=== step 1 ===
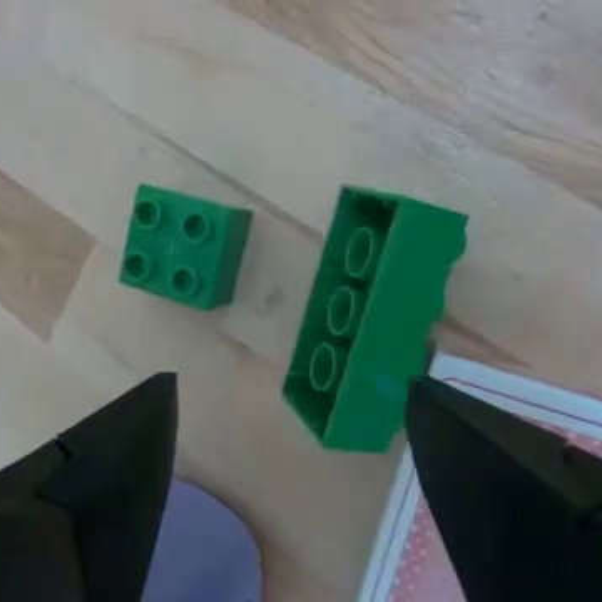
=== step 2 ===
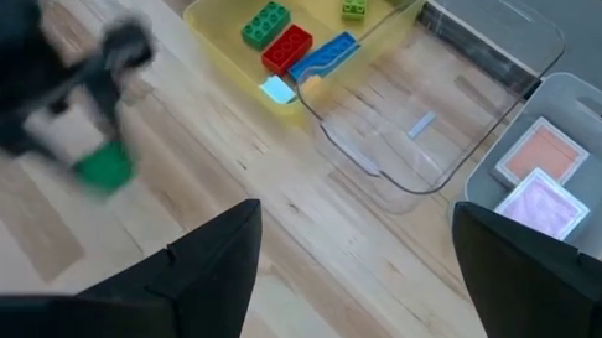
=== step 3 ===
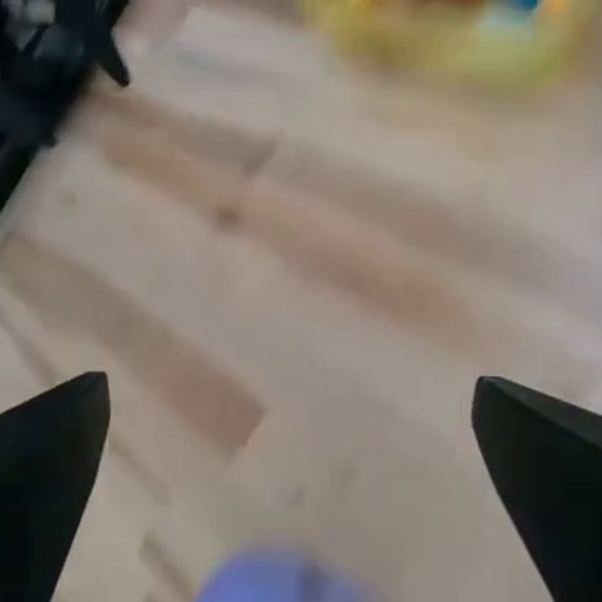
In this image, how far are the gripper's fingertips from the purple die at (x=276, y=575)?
26 cm
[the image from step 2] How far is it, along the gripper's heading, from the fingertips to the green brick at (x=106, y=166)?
19 cm
